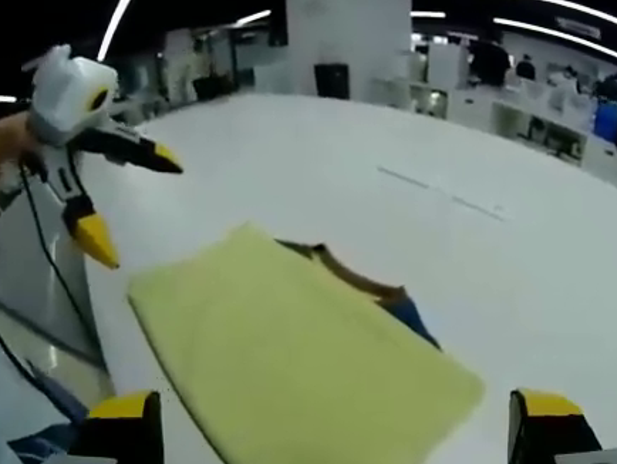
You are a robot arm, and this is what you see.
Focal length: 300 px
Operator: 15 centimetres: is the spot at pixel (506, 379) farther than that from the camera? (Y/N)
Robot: Y
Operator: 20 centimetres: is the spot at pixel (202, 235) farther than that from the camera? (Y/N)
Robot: Y
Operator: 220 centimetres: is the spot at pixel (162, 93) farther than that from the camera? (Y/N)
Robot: Y
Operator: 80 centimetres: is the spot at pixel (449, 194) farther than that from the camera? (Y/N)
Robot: N
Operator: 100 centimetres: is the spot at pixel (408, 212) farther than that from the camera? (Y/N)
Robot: N
